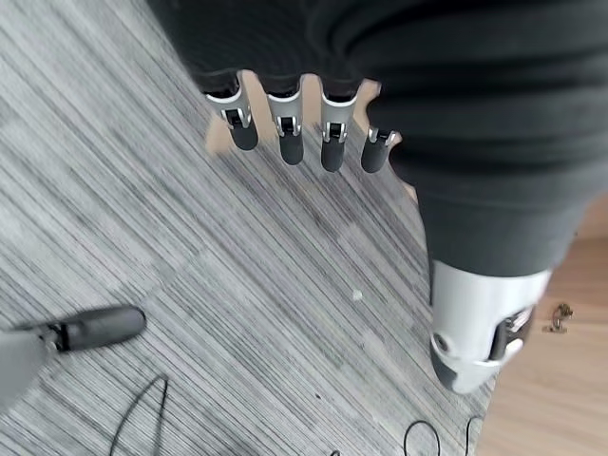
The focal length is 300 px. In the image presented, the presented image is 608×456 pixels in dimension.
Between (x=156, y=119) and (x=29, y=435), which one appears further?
(x=156, y=119)

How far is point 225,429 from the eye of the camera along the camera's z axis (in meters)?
0.569

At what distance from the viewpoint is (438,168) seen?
60 millimetres

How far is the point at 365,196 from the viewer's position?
78.8 centimetres

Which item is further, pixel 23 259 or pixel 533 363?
pixel 533 363

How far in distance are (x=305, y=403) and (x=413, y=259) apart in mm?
467

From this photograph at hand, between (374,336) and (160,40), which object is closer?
(160,40)

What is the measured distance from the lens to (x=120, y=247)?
1.739 ft

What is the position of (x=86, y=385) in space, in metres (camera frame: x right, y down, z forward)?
(-0.368, 0.231, 0.488)

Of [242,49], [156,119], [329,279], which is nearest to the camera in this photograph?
[242,49]

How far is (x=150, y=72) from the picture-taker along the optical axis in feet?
1.917

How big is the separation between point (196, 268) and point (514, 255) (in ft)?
1.917

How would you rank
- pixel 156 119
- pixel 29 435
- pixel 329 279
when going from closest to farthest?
pixel 29 435 < pixel 156 119 < pixel 329 279

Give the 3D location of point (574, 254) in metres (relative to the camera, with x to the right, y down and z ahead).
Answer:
(0.817, 0.029, 0.920)

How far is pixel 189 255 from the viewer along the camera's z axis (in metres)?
0.578

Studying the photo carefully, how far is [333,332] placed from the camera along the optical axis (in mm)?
692

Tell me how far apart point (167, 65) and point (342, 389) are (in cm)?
79.0

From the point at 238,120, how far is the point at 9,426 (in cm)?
61.7

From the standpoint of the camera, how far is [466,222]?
6.2cm

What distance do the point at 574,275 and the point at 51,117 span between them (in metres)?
1.310

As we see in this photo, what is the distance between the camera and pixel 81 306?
1.631ft

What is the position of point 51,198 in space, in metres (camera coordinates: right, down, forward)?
(-0.433, -0.078, 0.497)

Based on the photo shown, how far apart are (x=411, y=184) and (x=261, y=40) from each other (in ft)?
0.155
